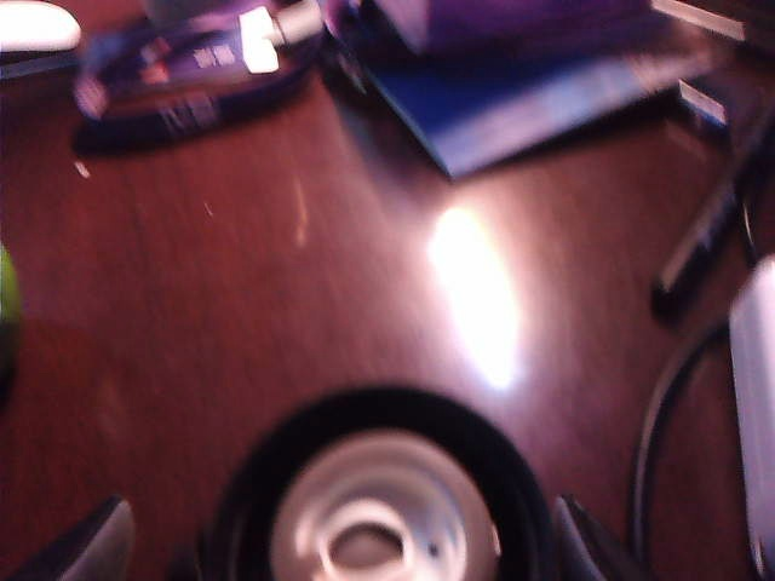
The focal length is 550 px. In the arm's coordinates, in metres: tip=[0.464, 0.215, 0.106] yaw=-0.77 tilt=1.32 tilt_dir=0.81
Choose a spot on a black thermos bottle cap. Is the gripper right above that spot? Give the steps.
Black thermos bottle cap: at (379, 489)
Where the gripper would land: (347, 521)
Offset right in the image ≈ 0.006 m
Offset up in the image ≈ 0.006 m
Image right, in the arm's axes = (cos(yaw), sin(yaw)) = (cos(-0.77), sin(-0.77)) = (0.718, -0.696)
Image up, in the arm's axes = (-sin(yaw), cos(yaw)) = (0.696, 0.718)
Move = offset right · image right + offset up · image up = 0.006 · (0.718, -0.696) + 0.006 · (0.696, 0.718) = (0.008, 0.000) m
Goal = tip + move = (0.464, 0.215) + (0.008, 0.000) = (0.472, 0.215) m
Length of the move = √(0.008² + 0.000²) = 0.008 m
Lined up (within 0.02 m)? 0.008 < 0.02, so yes
